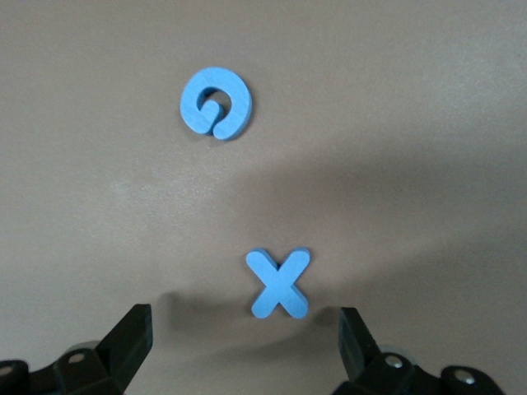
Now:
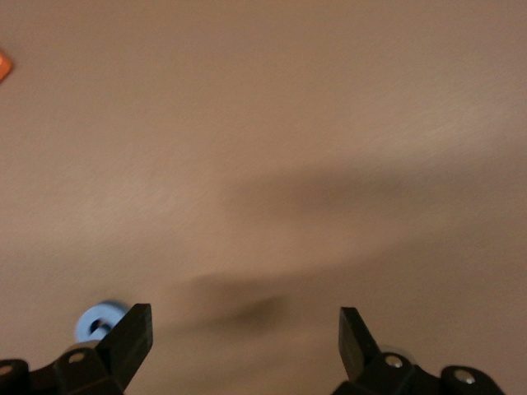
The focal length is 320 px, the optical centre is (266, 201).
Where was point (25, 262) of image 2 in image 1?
[111, 32]
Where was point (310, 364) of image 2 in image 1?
[515, 117]
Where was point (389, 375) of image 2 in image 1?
on the gripper
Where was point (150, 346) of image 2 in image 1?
on the gripper
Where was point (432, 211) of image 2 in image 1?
out of view
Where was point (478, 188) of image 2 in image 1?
out of view
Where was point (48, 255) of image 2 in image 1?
[137, 19]
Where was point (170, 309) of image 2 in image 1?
[303, 64]
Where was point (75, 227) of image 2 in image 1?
out of view
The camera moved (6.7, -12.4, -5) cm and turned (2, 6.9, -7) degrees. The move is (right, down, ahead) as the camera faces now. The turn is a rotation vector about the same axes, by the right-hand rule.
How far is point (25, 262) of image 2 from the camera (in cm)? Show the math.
Same point in image 1: (111, 32)
Lens distortion: small
Without the rotation = (111, 32) rotated by (-2, -6.9, 7) degrees = (87, 15)
Disparity in y = 15 - 262 = -247 px
Pixels from centre = 15 - 201 = -186 px
Depth = (focal length * move down - pixels from centre * move ahead) / disparity = (320 * (-12.4) - (-186) * (-5)) / (-247) = (-3968 - 930) / (-247) = -4898 / (-247) = 19.8 cm
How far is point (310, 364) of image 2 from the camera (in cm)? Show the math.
Same point in image 1: (515, 117)
Lens distortion: small
Without the rotation = (515, 117) rotated by (-2, -6.9, 7) degrees = (464, 161)
Disparity in y = 161 - 364 = -203 px
Pixels from centre = 161 - 201 = -40 px
Depth = (focal length * move down - pixels from centre * move ahead) / disparity = (320 * (-12.4) - (-40) * (-5)) / (-203) = (-3968 - 200) / (-203) = -4168 / (-203) = 20.5 cm
